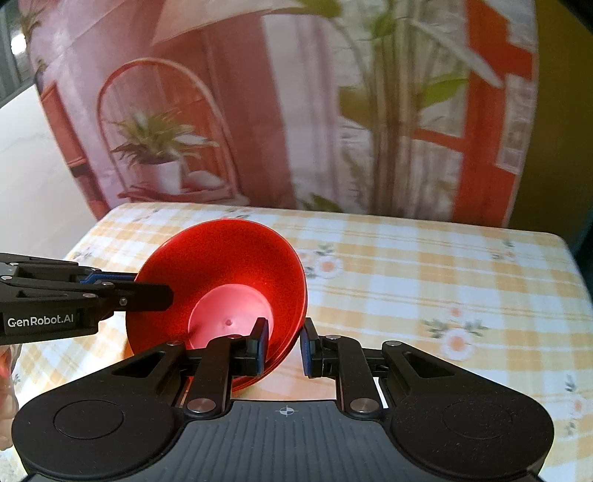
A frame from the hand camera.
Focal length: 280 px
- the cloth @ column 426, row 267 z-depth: 12.3 inches
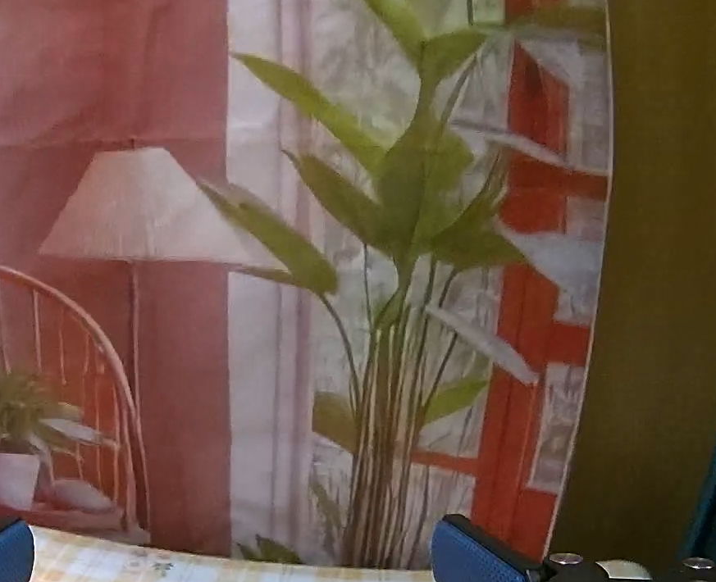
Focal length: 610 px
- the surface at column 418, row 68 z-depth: 23.3 inches
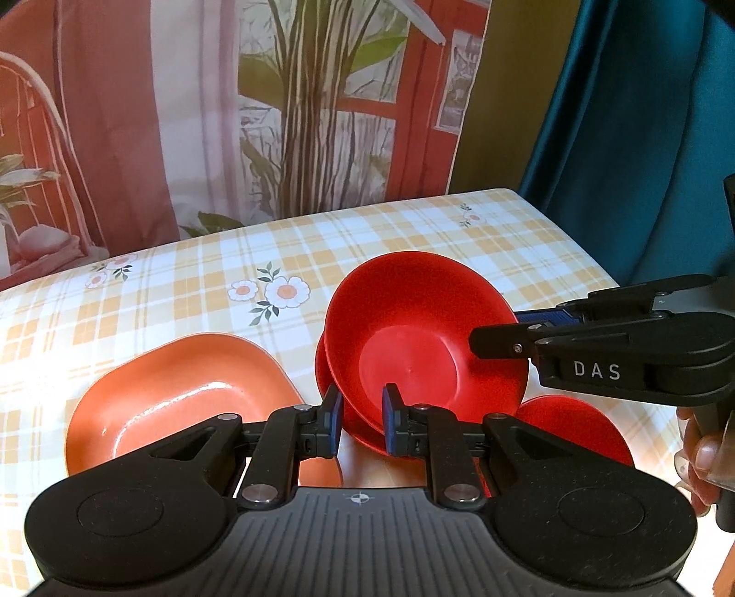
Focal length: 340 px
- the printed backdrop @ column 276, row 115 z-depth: 13.5 inches
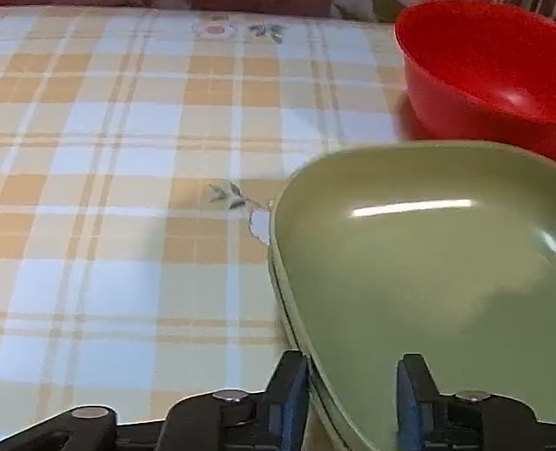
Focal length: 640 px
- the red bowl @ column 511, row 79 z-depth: 13.3 inches
